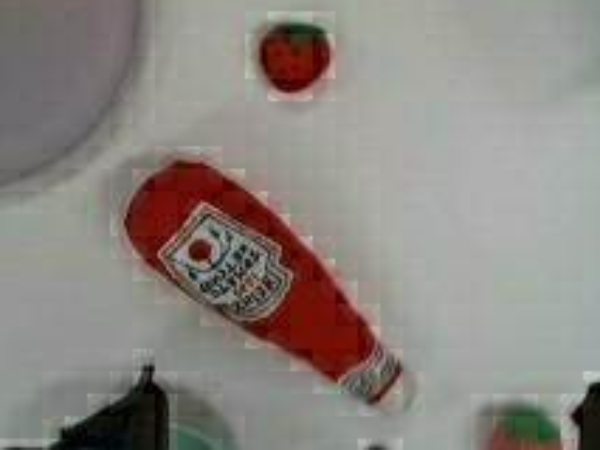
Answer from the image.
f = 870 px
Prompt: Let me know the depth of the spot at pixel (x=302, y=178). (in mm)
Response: Roughly 564 mm.

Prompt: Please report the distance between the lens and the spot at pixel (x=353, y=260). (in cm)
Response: Depth: 56.3 cm.

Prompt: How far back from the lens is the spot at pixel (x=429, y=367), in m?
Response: About 0.559 m from the camera.

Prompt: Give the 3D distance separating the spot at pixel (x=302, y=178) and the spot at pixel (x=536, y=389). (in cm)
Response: I get 19.7 cm.

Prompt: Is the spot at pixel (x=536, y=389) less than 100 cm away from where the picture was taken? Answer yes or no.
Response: Yes

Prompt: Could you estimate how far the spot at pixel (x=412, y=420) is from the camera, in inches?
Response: Roughly 21.8 in.

